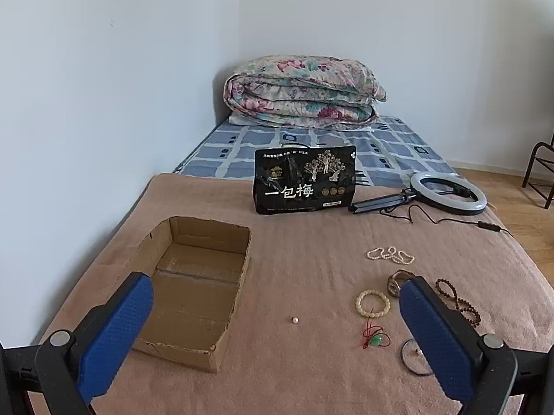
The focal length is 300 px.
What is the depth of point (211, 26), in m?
1.13
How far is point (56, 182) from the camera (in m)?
0.41
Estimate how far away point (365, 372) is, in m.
0.33
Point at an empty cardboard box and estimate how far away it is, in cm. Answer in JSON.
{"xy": [194, 290], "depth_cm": 44.9}
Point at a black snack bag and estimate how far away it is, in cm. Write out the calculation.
Location: (305, 180)
Edges: (253, 181), (356, 178)
Span in the image = √((356 - 253)² + (181 - 178)²) = 103 px
Real span ≈ 24.2 cm
Depth = focal length · real span / span in the image = 300 · 24.2 / 103 = 70.5 cm
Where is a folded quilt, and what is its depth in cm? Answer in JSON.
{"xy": [302, 91], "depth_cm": 128.2}
